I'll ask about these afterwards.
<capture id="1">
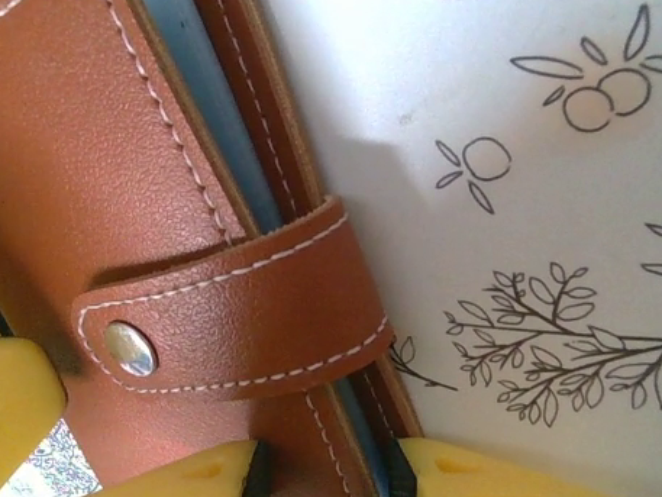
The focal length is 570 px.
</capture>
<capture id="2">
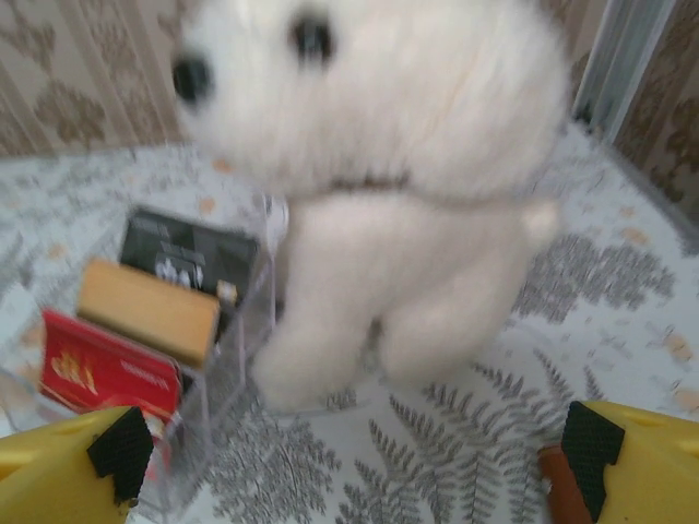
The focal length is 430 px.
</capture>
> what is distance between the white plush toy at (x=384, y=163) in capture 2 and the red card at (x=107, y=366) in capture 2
6.2 inches
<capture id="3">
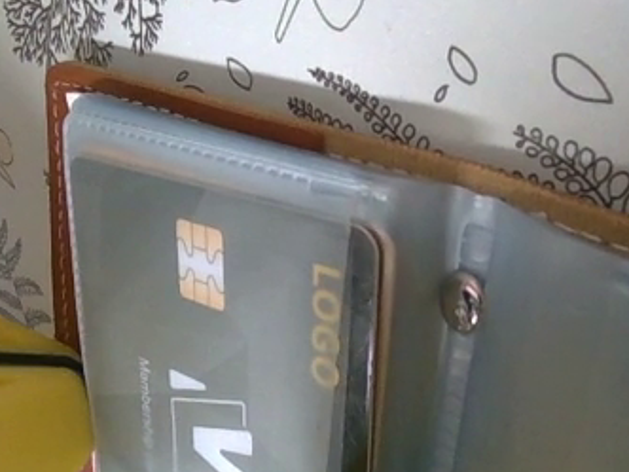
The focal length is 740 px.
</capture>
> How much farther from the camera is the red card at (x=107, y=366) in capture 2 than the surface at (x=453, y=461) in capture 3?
4.4 inches
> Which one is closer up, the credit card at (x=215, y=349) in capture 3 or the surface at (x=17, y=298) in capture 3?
the credit card at (x=215, y=349) in capture 3
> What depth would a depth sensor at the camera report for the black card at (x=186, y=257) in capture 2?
8.8 inches
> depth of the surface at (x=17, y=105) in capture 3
5.6 inches
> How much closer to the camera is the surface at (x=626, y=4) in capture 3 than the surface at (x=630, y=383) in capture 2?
6.4 inches
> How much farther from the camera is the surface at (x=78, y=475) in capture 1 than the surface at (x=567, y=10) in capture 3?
3.9 inches
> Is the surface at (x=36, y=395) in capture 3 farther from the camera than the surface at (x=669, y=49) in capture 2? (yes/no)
no
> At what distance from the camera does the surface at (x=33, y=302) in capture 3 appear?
6.2 inches
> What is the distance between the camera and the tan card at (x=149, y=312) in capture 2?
8.1 inches
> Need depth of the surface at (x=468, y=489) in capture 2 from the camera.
7.7 inches
